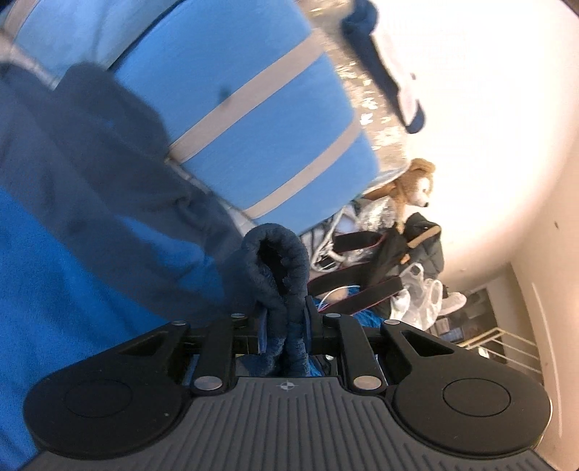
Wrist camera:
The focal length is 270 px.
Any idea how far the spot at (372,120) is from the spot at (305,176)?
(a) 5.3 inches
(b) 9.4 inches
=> b
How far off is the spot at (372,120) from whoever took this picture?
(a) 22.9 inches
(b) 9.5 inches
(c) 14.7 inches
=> a
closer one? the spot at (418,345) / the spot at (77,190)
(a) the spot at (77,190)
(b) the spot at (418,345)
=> b
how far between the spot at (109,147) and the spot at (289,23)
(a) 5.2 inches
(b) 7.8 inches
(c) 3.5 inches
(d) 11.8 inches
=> d
